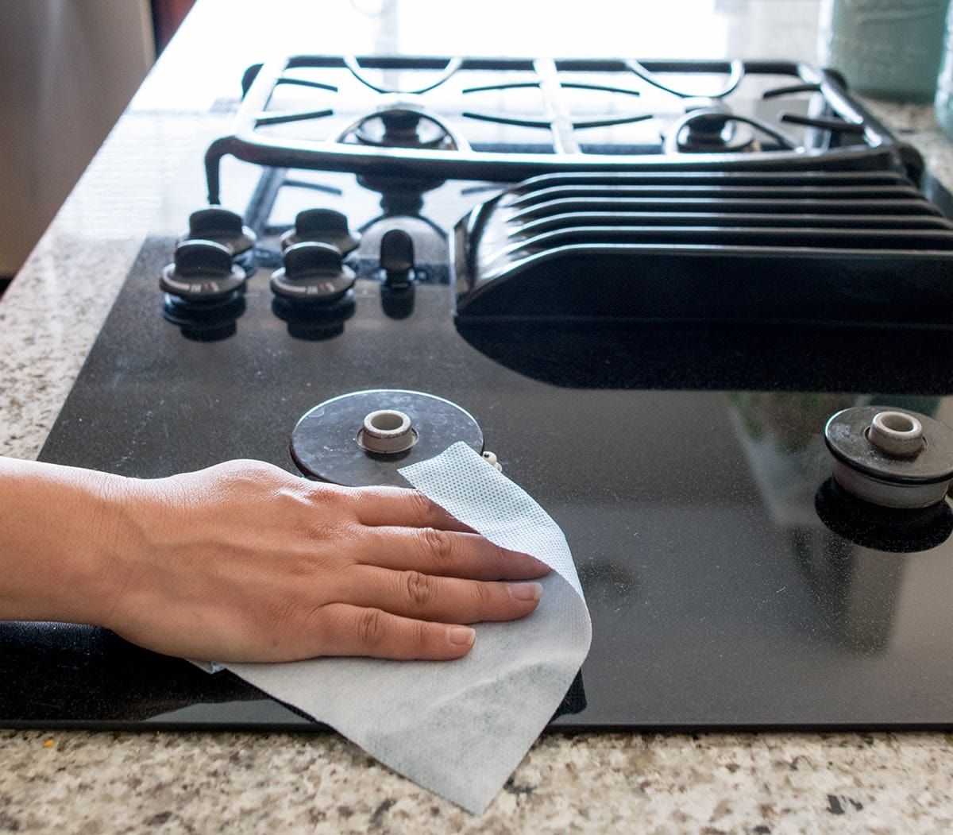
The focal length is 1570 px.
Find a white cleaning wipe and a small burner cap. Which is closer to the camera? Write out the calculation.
White cleaning wipe: at (472, 690), depth: about 60.4 cm
Small burner cap: at (378, 434), depth: about 72.1 cm
Compare the depths: 60.4 < 72.1
Answer: white cleaning wipe
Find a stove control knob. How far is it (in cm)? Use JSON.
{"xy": [202, 272], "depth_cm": 91.6}
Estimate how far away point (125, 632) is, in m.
0.620
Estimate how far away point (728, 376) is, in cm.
85.7
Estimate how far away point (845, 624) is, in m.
0.649
